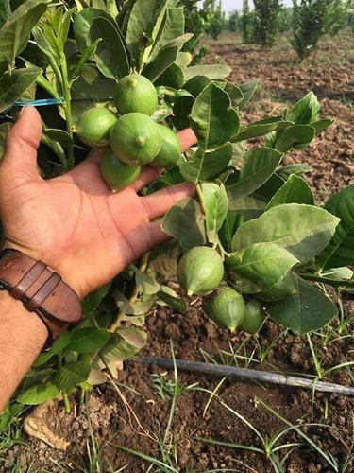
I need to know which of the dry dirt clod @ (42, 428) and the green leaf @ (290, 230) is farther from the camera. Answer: the dry dirt clod
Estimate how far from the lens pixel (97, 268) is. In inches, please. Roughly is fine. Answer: 25 inches
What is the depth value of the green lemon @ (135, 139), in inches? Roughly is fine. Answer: 21 inches
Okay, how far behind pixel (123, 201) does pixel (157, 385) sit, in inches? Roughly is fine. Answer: 10 inches
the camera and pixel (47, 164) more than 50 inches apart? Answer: no
